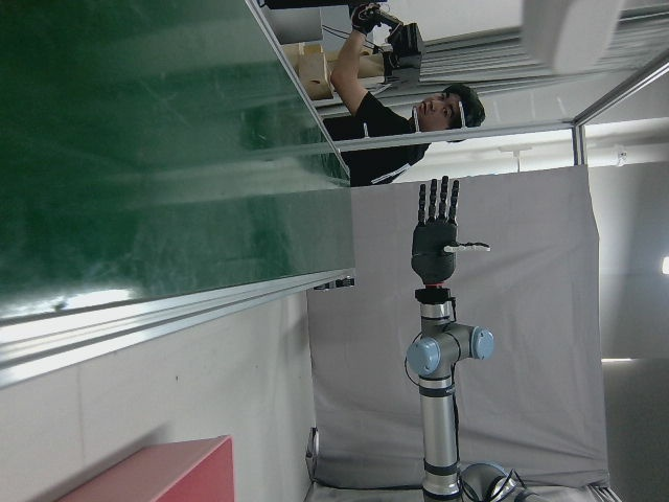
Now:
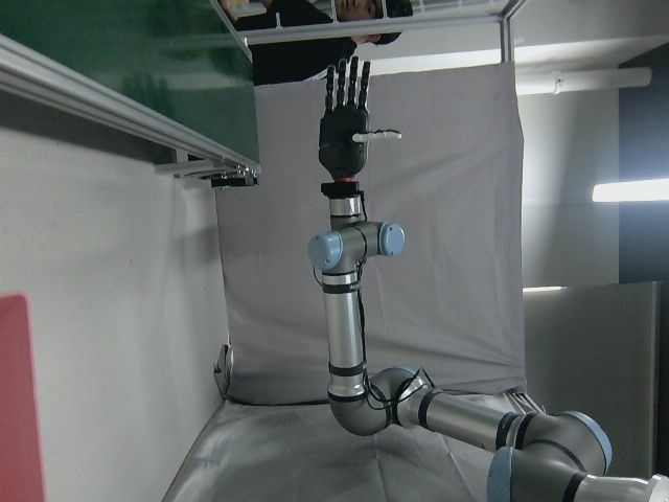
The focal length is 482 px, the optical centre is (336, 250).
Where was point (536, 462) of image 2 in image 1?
out of view
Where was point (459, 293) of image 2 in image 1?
[539, 383]
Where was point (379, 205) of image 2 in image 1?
[461, 298]
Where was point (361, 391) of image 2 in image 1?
[455, 490]
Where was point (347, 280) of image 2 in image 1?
[443, 385]
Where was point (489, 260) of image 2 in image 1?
[569, 352]
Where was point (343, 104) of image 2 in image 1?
[434, 217]
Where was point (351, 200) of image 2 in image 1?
[443, 305]
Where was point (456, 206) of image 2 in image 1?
[534, 299]
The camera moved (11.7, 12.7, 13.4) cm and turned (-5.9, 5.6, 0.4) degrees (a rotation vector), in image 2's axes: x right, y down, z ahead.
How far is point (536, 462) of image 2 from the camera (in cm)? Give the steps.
Match in image 1: out of view, so can't triangulate
Depth ≈ 80.0 cm
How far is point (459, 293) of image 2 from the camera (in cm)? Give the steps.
Match in image 1: (539, 383)
Lens distortion: small
With the camera's turn undone = (539, 383) rotated by (5.9, -5.6, -0.4) degrees = (482, 326)
Shift in y = 326 - 293 = 33 px
Pixels from centre = 326 - 250 = 76 px
Depth = (focal length × move down - pixels from centre × move ahead) / shift = (482 × 12.7 - 76 × 13.4) / 33 = (6121.4 - 1018.4) / 33 = 5103 / 33 = 154.6 cm
